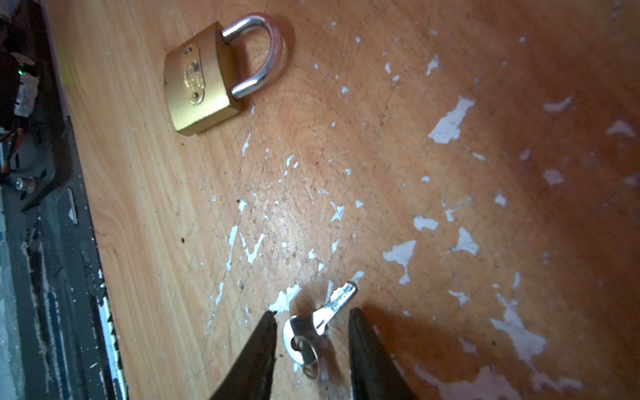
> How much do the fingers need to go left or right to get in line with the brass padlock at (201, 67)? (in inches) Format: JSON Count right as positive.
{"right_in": -2.2}
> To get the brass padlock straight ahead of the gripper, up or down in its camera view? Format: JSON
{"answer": "up"}
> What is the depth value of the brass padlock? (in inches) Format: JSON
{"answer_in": 4.7}
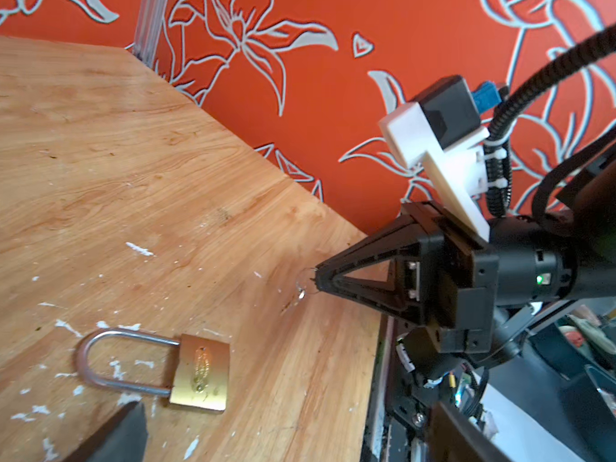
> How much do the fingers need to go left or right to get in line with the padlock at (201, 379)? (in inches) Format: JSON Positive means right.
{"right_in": -2.6}
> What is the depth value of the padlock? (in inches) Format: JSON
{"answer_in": 9.8}
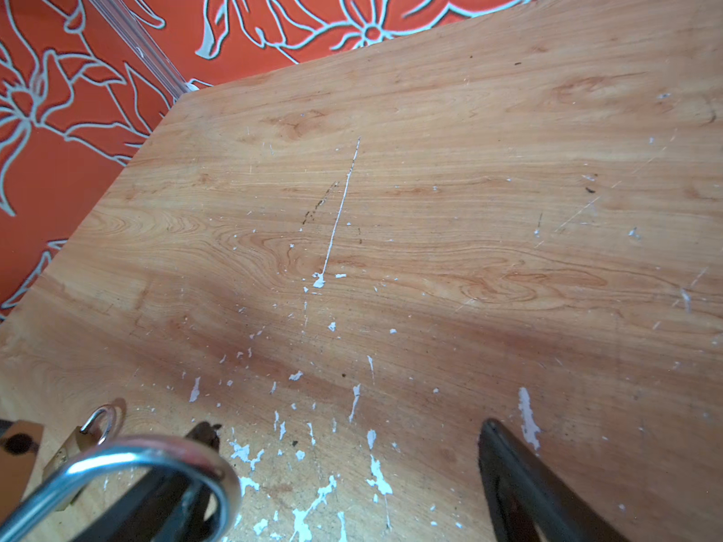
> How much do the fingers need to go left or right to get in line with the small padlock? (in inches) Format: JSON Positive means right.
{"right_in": -9.4}
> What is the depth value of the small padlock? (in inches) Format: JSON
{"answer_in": 11.0}
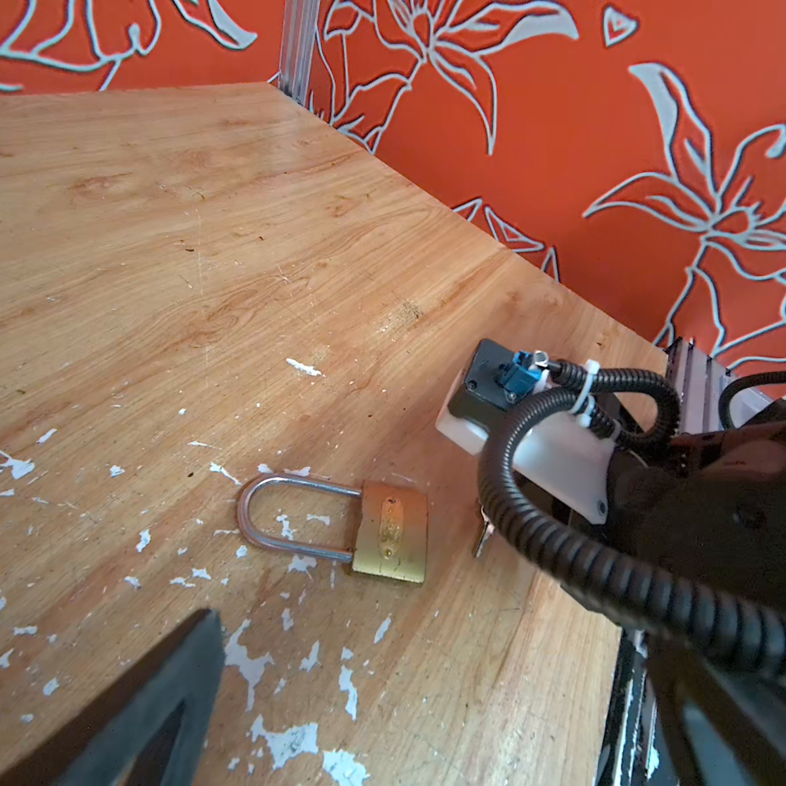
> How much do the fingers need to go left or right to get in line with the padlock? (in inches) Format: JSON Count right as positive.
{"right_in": -0.9}
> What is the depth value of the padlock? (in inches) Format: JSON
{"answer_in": 10.5}
